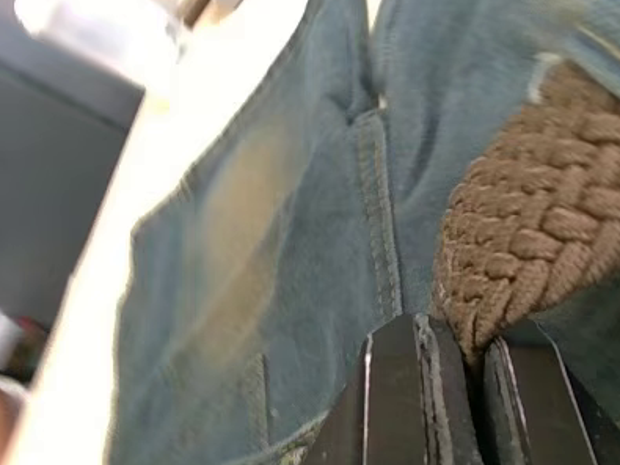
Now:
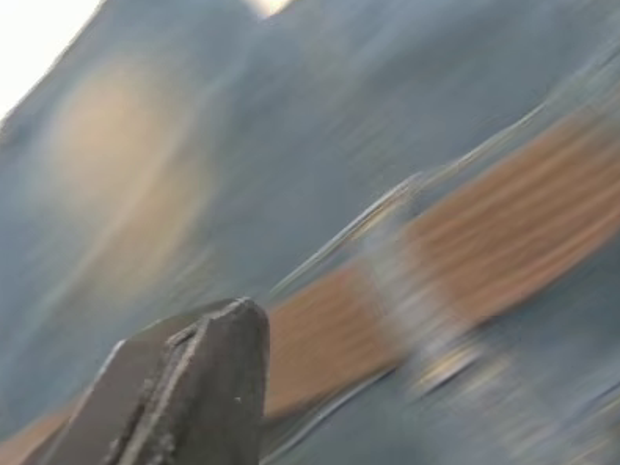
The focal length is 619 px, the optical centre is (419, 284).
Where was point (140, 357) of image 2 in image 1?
on the gripper
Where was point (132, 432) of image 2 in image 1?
on the gripper
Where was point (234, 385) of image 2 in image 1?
on the gripper
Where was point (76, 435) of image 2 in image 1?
on the gripper
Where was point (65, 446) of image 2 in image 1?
on the gripper
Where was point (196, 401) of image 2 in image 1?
on the gripper
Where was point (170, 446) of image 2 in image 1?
on the gripper
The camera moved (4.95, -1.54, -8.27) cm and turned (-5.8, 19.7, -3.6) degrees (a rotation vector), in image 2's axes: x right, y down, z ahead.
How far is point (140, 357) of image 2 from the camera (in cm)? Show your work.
In image 1: it moves with the camera, so can't triangulate
Estimated depth ≈ 7.1 cm
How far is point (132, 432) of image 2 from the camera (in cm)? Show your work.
In image 1: it moves with the camera, so can't triangulate
Estimated depth ≈ 6.2 cm
